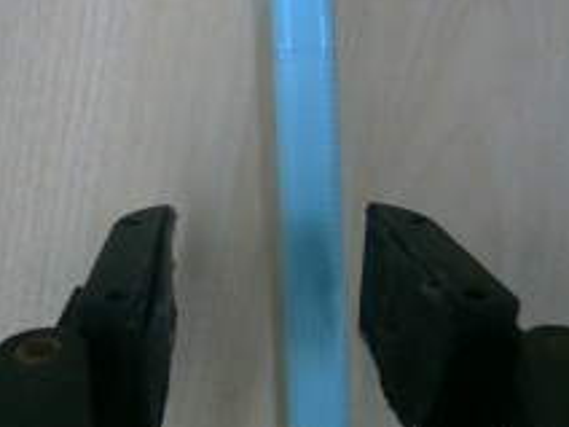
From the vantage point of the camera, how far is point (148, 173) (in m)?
0.122

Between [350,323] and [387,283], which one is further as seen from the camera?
[350,323]

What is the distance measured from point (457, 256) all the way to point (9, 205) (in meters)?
0.090

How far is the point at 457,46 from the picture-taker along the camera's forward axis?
0.420ft

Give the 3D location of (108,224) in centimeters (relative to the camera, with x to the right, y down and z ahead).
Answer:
(-3.8, 0.2, 12.2)

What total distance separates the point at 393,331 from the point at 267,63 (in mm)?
63

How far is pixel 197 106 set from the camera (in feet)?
0.401

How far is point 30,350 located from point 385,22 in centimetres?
9.7

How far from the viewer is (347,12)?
0.125 metres

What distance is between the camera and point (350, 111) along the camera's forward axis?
0.126 metres

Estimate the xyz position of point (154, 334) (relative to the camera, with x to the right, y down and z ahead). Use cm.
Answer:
(-1.8, 1.6, 7.7)

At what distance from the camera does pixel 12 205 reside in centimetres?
11.9

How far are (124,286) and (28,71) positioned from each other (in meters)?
0.069

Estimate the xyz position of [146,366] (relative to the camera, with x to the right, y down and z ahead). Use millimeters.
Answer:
(-17, 19, 70)

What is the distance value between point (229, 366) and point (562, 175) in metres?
0.083

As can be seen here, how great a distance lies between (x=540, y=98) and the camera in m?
0.131

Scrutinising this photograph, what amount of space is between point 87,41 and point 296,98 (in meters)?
0.046

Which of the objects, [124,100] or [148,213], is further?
[124,100]

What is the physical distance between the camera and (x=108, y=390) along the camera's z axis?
0.069 metres

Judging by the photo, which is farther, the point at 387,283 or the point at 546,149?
the point at 546,149

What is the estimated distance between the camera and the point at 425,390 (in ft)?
0.257
